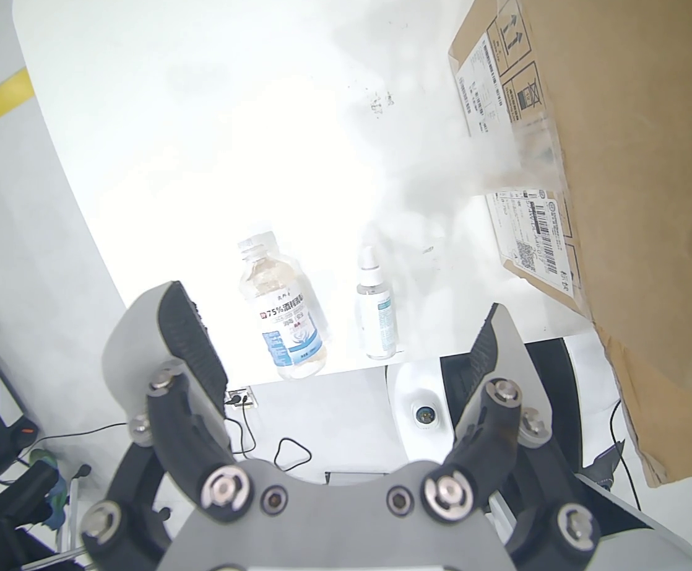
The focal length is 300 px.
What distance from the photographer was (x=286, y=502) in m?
0.056

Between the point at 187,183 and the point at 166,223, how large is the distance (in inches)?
2.41

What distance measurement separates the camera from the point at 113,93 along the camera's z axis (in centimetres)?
32.5

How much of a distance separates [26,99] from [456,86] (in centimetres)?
154.4

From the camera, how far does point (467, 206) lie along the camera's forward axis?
1.103 ft

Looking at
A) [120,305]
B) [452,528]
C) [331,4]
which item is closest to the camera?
[452,528]

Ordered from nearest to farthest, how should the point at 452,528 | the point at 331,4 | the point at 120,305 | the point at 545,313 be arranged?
the point at 452,528 → the point at 331,4 → the point at 545,313 → the point at 120,305

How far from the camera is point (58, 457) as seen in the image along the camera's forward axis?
139.4cm

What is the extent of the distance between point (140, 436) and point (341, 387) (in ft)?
3.752

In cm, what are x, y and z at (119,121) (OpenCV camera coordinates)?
(-27.0, -19.6, 33.5)

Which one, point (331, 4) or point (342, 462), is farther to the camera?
point (342, 462)

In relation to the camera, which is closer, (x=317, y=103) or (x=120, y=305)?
(x=317, y=103)

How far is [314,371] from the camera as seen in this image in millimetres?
357

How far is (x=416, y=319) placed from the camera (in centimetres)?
38.6

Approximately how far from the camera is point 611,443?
73.1 centimetres

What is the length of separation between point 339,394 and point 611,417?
84.5 centimetres

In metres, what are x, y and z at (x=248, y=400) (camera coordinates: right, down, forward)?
(-0.406, 0.479, 1.205)

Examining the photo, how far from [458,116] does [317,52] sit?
16.0 centimetres

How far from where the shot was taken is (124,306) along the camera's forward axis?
114.9 cm

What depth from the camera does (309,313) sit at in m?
0.367

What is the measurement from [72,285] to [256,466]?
61.00 inches

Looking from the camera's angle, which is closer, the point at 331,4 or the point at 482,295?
the point at 331,4

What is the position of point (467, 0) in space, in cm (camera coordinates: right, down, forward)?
(11.8, -27.6, 27.4)
